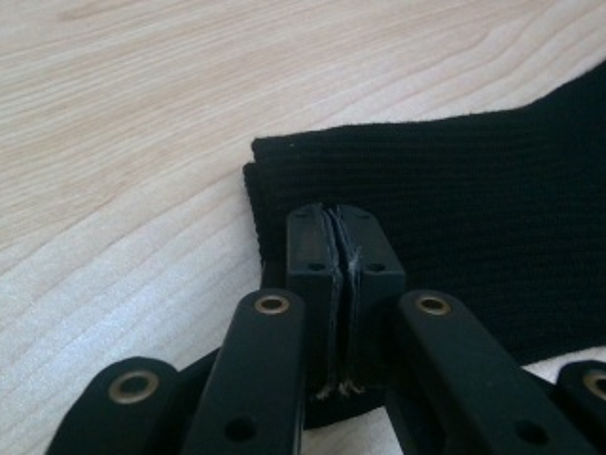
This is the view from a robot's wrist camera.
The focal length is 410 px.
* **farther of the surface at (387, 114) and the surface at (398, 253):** the surface at (387, 114)
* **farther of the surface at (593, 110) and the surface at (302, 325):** the surface at (593, 110)
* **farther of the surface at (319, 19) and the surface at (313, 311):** the surface at (319, 19)
